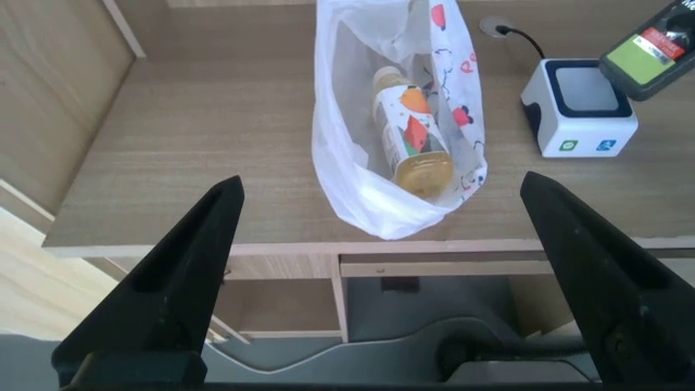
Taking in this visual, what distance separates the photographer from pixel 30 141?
403 millimetres

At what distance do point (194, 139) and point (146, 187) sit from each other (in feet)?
0.287

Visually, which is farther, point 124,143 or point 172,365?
point 124,143

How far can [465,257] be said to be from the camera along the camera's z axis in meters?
0.486

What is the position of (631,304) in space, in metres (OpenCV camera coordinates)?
(0.062, 0.022, 0.078)

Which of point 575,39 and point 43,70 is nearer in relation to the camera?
point 43,70

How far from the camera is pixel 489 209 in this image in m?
0.411

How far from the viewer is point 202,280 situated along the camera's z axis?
0.312 feet

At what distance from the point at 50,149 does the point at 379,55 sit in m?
0.449

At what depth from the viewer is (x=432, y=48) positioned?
44.5 centimetres

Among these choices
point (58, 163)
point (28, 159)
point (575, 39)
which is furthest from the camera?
point (575, 39)

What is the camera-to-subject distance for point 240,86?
1.741ft

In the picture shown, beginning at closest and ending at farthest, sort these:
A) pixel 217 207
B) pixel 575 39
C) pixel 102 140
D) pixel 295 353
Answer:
pixel 217 207, pixel 102 140, pixel 575 39, pixel 295 353

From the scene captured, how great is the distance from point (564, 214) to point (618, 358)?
0.039 meters

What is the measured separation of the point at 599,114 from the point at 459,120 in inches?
6.39

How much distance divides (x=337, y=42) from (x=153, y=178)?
0.958 feet

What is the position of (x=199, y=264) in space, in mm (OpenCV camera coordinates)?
(-38, 16, 94)

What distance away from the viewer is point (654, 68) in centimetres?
36.7

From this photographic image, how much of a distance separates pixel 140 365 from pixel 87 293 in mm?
709

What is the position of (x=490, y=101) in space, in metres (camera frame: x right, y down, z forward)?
(0.206, -0.145, 0.509)

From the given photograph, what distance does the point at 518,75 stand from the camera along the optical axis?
53.8cm

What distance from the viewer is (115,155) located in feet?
1.512

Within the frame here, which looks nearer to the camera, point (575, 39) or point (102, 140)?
point (102, 140)
